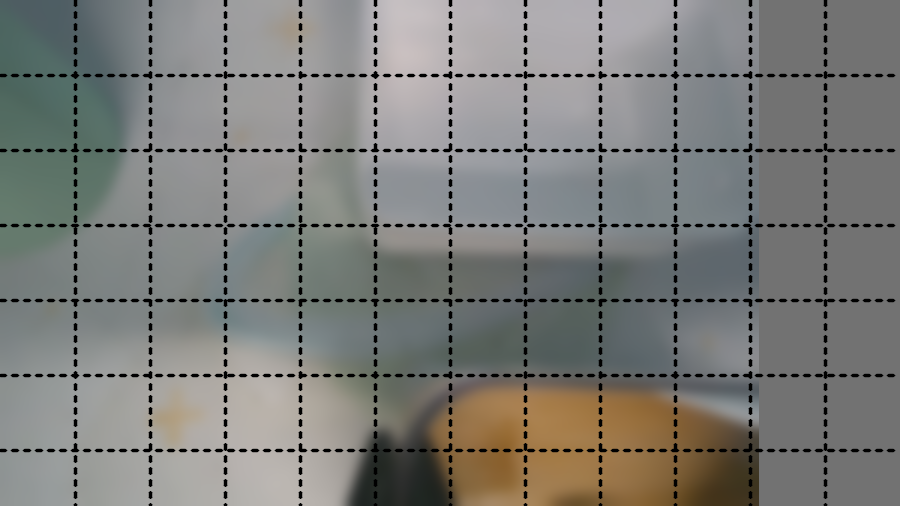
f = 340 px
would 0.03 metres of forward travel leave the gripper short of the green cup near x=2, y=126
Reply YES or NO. YES
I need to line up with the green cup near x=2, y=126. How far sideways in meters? left by 0.152 metres
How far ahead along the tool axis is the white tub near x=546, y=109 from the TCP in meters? 0.172 metres
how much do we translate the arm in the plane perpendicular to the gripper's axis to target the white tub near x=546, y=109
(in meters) right by 0.096 metres / up by 0.059 metres
